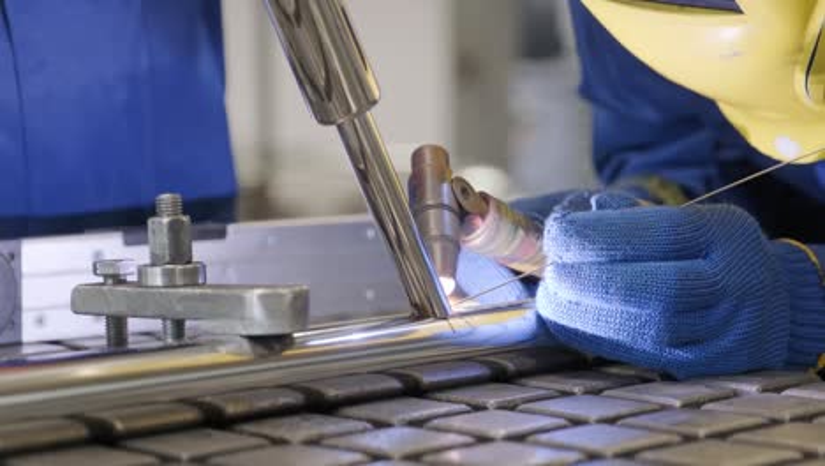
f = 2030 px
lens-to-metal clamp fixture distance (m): 1.28
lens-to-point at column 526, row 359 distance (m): 1.38
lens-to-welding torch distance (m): 1.49
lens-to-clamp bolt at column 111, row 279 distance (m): 1.34
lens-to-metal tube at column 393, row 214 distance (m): 1.35
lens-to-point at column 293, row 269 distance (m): 1.62
